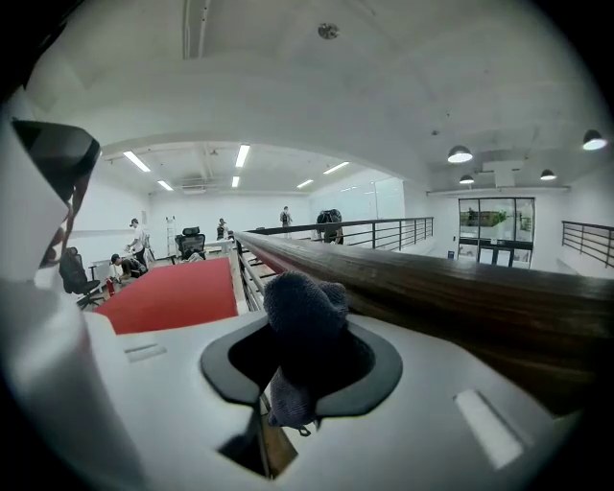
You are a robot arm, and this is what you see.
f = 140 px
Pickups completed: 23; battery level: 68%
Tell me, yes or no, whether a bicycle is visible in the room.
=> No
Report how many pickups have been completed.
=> 23 pickups
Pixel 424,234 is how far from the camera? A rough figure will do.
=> ~14 ft
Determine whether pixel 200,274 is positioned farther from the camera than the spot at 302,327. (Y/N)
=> Y
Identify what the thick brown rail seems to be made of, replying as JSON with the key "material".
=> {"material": "wood"}
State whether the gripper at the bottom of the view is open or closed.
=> Partly open, around a dark fuzzy item
